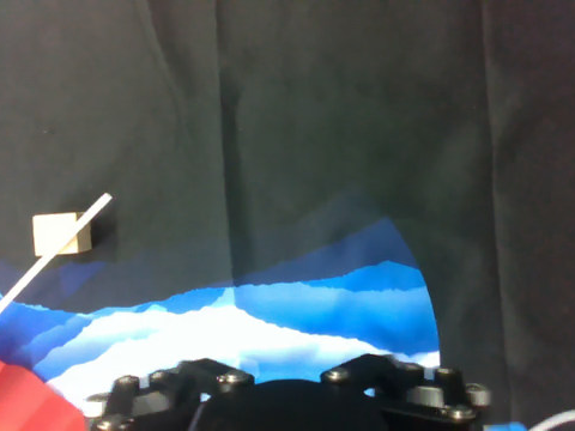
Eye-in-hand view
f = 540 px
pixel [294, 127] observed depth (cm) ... 42
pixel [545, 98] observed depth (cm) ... 42
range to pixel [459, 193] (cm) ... 42
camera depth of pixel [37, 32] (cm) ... 42
